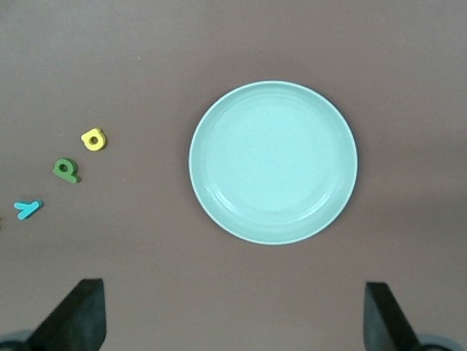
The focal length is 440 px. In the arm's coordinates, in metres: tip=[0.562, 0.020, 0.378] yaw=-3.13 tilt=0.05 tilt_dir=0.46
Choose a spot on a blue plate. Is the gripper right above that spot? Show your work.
Blue plate: pixel (273, 149)
Going straight down, the gripper lands at: (270, 136)
Offset right in the image ≈ 0.003 m
Offset up in the image ≈ -0.015 m
Image right, in the arm's axes = (cos(yaw), sin(yaw)) = (cos(-3.13), sin(-3.13)) = (-1.000, -0.012)
Image up, in the arm's axes = (-sin(yaw), cos(yaw)) = (0.012, -1.000)
Move = offset right × image right + offset up × image up = 0.003 × (-1.000, -0.012) + (-0.015) × (0.012, -1.000) = (-0.003, 0.015) m
Goal = tip + move = (0.562, 0.020) + (-0.003, 0.015) = (0.559, 0.035) m
Length of the move = √((-0.003)² + 0.015²) = 0.015 m
Lined up (within 0.02 m)? 0.015 < 0.02, so yes
